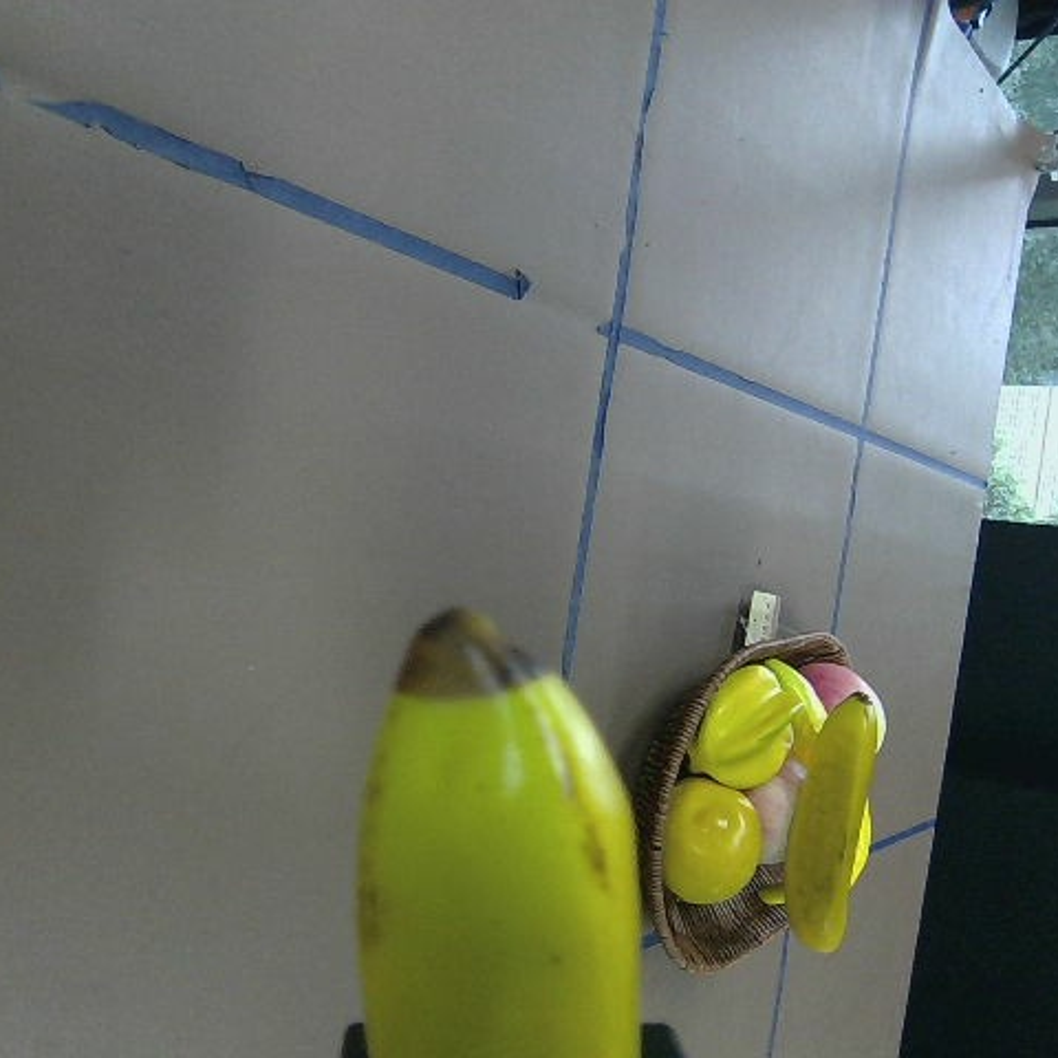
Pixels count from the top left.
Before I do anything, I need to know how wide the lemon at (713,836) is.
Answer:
A gripper closing on the lemon at (713,836) needs an opening of about 6.4 cm.
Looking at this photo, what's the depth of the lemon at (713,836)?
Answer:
The depth of the lemon at (713,836) is 63.1 cm.
